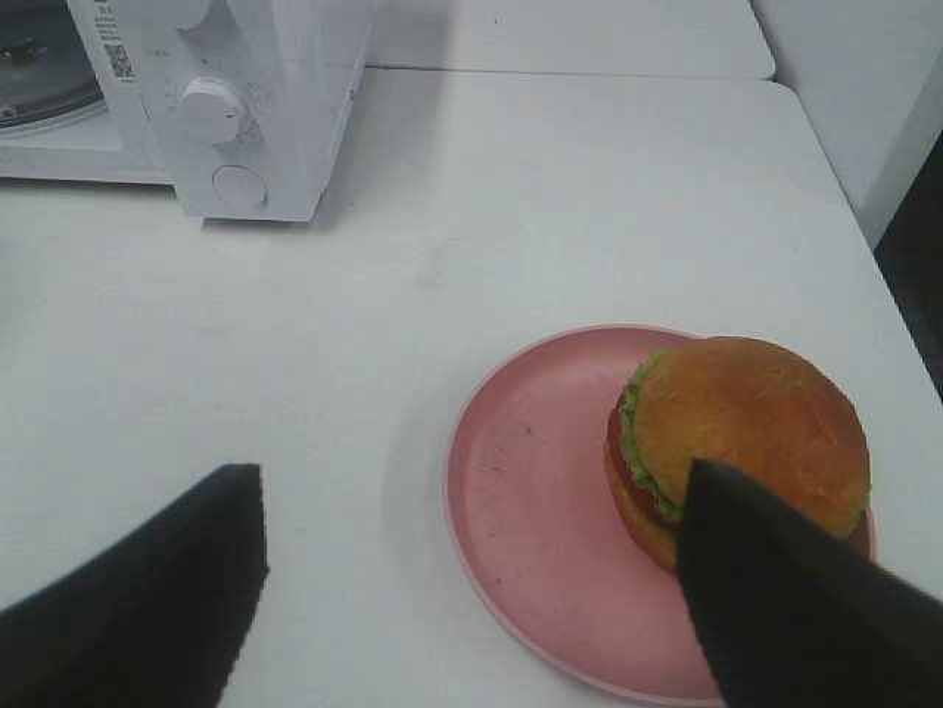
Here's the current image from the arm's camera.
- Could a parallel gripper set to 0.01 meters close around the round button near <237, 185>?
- No.
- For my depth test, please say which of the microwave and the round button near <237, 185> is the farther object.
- The round button.
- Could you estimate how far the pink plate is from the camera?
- Around 0.374 meters.
